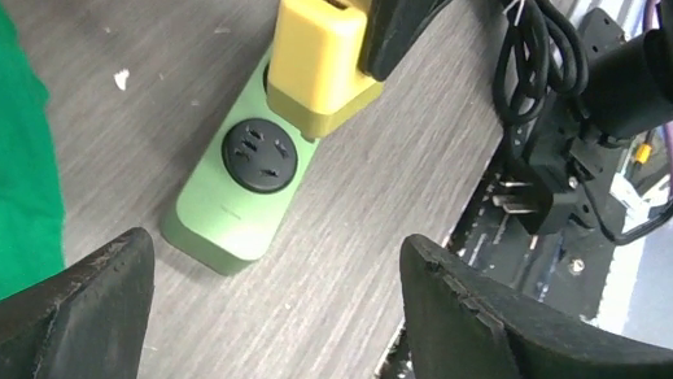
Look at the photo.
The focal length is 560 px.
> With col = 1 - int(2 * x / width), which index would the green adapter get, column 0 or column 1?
column 1
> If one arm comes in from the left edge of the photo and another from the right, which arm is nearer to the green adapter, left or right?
left
